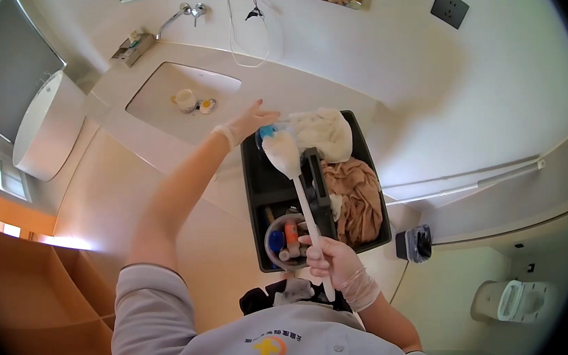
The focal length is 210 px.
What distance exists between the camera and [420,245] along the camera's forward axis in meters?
1.29

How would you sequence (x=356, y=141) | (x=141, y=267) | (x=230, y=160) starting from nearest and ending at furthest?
(x=141, y=267)
(x=356, y=141)
(x=230, y=160)

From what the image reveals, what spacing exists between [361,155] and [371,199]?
0.12 metres

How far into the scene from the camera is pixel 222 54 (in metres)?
0.96

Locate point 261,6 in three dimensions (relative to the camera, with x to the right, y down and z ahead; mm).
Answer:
(-63, -559, 528)

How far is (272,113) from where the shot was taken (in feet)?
1.51

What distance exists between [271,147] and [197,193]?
0.19 metres

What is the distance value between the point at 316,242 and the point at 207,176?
23.3cm

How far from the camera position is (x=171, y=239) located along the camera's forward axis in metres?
0.29

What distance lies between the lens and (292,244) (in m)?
0.47

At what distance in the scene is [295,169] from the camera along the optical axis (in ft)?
1.52

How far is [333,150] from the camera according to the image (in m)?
0.52

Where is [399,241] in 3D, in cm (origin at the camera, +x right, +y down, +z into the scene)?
(86.1, 48.2, 136.6)

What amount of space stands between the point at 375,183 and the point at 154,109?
0.96 m

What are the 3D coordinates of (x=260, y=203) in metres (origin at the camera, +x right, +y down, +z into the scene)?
(-0.067, 0.074, 0.612)

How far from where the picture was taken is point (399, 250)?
53.28 inches

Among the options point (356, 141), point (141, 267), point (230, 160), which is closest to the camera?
point (141, 267)

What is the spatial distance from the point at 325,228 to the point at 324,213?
4.0 centimetres

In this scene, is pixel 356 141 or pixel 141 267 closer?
pixel 141 267

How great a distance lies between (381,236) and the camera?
0.51 meters

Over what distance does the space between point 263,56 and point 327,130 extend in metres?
0.47
